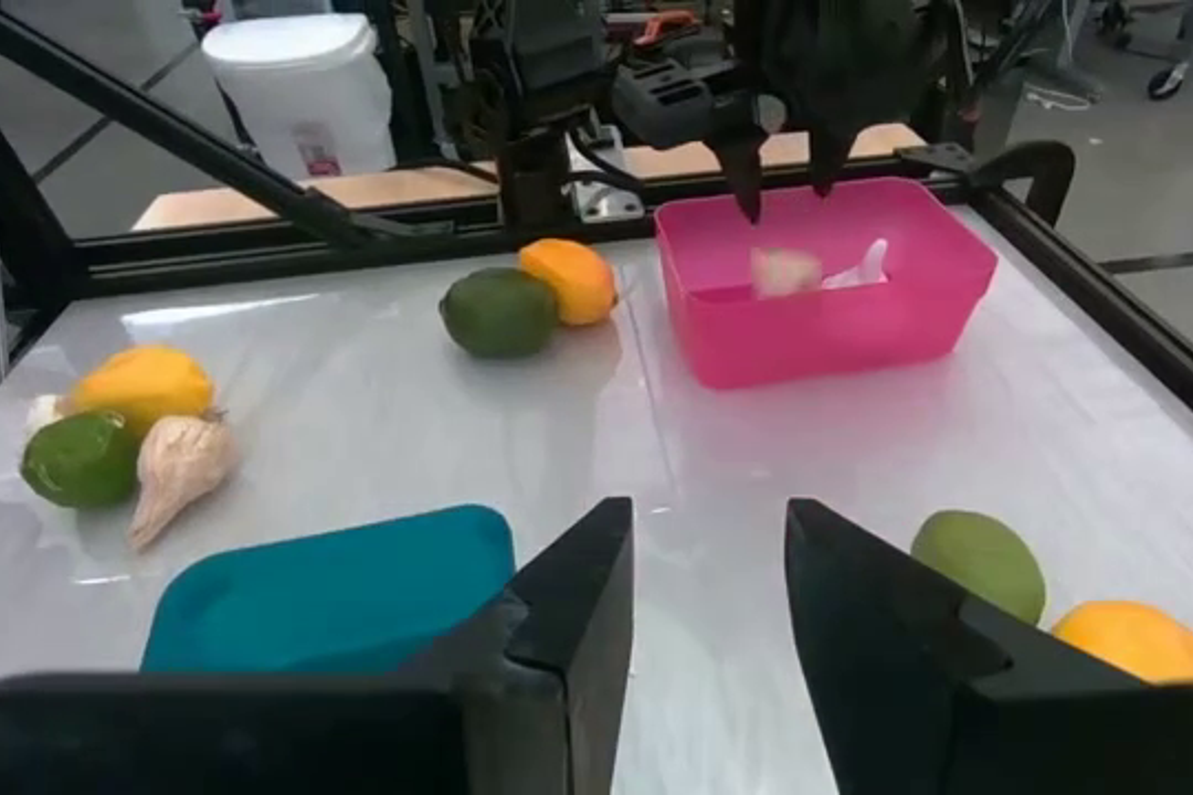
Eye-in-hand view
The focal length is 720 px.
In image coordinates where x increases rightward, what sign, positive or negative, does the horizontal displacement from the garlic bulb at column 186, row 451 to the yellow fruit at column 564, row 263 have?

positive

If a pointer moved straight across the picture from left to right, would it pass the green fruit at column 966, row 544 before the garlic bulb?

no

With x increasing to the right across the image, is the x-coordinate of the green fruit at column 966, row 544 less than that of the yellow fruit at column 564, row 263?

no

With y growing downward, would a filter keeping objects whose y is smaller than the y of the yellow fruit at column 564, row 263 keep the green fruit at column 966, row 544?

no

Scrolling through this picture from its upper end, which of the green fruit at column 966, row 544 or the yellow fruit at column 564, row 263 do you come across first?

the yellow fruit

